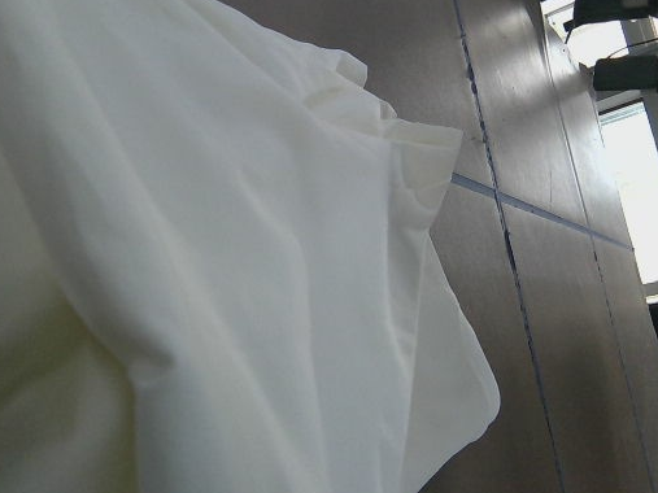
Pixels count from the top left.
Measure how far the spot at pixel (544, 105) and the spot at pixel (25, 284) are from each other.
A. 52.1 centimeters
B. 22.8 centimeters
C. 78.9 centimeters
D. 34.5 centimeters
C. 78.9 centimeters
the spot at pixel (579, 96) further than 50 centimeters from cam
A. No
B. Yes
B. Yes
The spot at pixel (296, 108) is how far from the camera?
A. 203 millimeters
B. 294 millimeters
B. 294 millimeters
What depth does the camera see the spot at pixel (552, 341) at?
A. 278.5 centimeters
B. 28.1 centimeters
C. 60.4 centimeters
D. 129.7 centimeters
C. 60.4 centimeters
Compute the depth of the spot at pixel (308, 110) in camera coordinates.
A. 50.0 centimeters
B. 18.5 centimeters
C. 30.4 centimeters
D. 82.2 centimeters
C. 30.4 centimeters
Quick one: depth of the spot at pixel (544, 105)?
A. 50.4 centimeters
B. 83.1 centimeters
B. 83.1 centimeters
